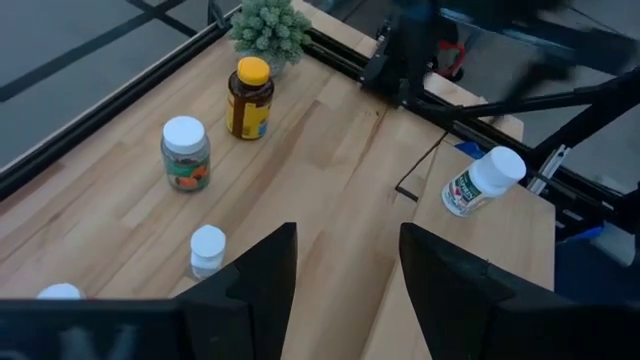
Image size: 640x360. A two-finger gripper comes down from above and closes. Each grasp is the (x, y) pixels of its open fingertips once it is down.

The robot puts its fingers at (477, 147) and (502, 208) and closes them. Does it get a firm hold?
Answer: Yes

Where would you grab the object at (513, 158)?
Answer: [[469, 155], [511, 198]]

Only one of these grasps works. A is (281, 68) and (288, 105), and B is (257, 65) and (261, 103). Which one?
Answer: B

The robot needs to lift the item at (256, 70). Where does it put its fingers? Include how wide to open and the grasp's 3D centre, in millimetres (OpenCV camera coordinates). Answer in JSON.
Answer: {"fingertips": [[222, 80], [279, 92]], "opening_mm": 88, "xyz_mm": [-110, -150, 501]}

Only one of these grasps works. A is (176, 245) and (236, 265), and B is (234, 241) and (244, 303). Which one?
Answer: A

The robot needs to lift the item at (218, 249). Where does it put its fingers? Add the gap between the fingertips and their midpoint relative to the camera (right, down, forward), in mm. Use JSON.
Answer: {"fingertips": [[182, 255], [233, 249]], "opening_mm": 62, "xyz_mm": [-143, 87, 407]}

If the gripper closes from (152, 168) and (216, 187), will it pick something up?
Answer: No

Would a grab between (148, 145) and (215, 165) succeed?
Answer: Yes

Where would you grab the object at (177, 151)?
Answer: [[153, 150], [216, 145]]

